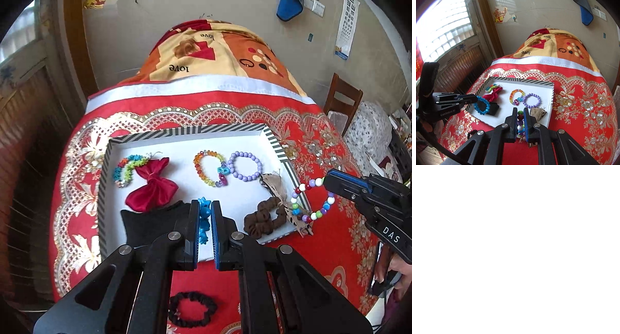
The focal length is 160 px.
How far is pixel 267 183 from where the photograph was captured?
25.1 centimetres

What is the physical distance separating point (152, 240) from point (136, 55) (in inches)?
25.91

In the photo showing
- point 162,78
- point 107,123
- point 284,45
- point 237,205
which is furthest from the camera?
point 284,45

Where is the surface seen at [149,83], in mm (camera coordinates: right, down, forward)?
(-129, -201, 326)

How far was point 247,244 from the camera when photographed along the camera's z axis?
71mm

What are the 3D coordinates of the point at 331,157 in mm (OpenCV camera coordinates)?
(366, -30, 346)

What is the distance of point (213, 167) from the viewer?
0.938 ft

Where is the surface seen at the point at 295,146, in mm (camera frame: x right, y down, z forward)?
(231, -57, 349)

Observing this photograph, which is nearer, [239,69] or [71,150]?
[71,150]

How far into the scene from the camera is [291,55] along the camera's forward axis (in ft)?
1.826

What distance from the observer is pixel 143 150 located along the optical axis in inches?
11.42

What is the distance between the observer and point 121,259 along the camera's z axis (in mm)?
58

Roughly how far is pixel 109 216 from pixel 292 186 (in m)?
0.318

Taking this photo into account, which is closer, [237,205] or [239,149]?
[237,205]

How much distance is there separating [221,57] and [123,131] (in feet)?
1.082

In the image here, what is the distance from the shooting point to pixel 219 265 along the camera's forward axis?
0.066m

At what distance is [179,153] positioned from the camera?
29.5 cm

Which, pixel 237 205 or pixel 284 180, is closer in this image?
pixel 237 205

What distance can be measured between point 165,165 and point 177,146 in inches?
2.51

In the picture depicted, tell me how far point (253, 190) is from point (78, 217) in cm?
31.7

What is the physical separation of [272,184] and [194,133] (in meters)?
0.172

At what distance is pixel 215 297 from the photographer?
16.7 centimetres

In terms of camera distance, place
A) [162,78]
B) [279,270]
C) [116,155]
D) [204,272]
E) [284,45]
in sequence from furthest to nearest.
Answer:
[284,45]
[162,78]
[116,155]
[204,272]
[279,270]
